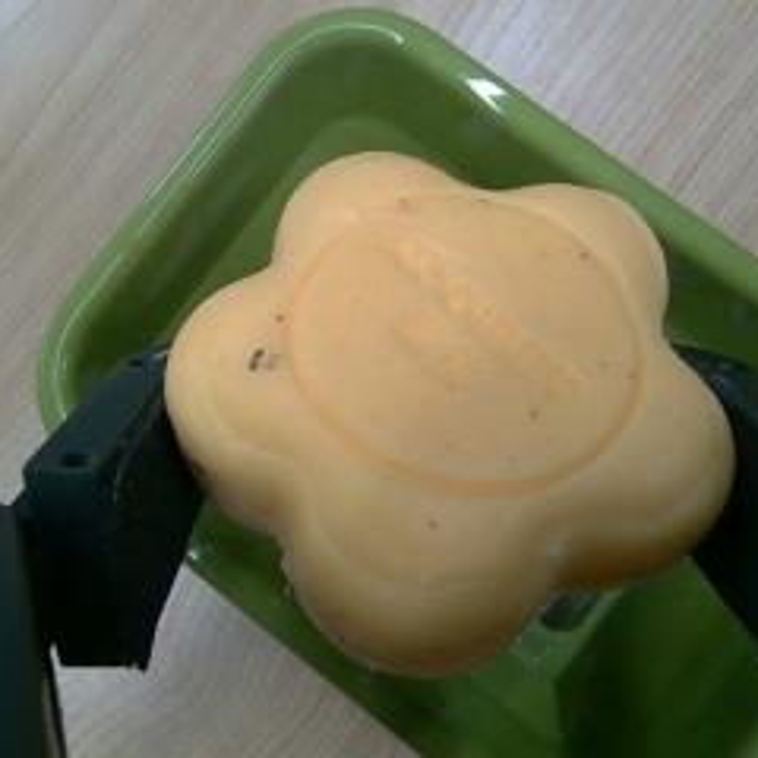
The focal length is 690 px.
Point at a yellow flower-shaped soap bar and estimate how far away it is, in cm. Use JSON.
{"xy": [446, 418], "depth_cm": 6.2}
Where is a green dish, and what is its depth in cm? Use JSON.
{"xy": [639, 683], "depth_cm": 11.3}
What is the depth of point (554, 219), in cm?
6.9
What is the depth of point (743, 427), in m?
0.072
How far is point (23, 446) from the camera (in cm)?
14.3
